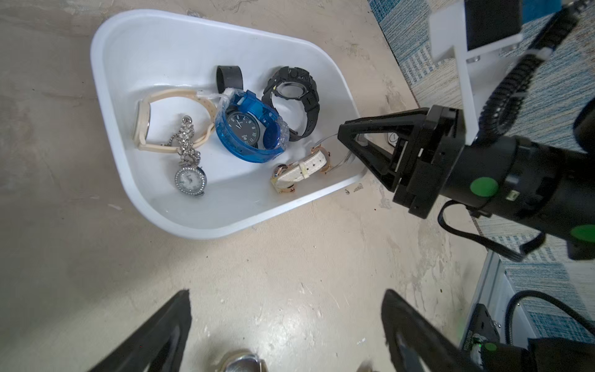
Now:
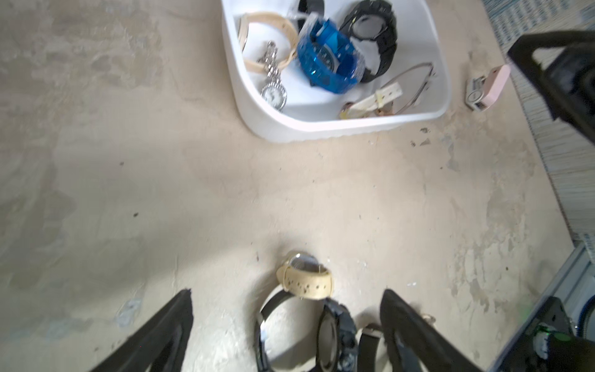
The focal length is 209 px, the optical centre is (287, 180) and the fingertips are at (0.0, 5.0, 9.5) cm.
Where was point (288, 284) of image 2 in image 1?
out of view
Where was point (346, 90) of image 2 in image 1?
[274, 158]
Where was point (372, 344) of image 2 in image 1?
out of view
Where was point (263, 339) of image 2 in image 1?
out of view
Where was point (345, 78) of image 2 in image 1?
[269, 150]
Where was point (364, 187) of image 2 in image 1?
[304, 249]
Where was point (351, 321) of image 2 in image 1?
out of view
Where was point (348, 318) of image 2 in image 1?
out of view
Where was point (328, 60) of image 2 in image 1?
[253, 126]
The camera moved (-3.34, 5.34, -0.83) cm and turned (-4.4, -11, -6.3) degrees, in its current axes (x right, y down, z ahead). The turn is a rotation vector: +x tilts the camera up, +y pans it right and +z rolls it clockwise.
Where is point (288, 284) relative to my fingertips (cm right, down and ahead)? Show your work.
Same point in image 1: out of view, so can't triangulate
Depth ≈ 15.8 cm
Right of the camera ≈ 0.1 cm
Down from the camera ≈ 7.4 cm
From the fingertips = (right, down, depth) − fingertips = (0.1, 7.4, 15.8) − (0.0, 5.0, 9.5) = (0.1, 2.4, 6.3) cm
Between the fingers? no
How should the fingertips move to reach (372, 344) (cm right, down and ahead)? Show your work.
Same point in image 1: out of view, so can't triangulate
Depth ≈ 18.9 cm
Right of the camera ≈ 7.8 cm
Down from the camera ≈ 14.0 cm
From the fingertips = (right, down, depth) − fingertips = (7.8, 14.0, 18.9) − (0.0, 5.0, 9.5) = (7.8, 9.0, 9.4) cm
Between the fingers? no
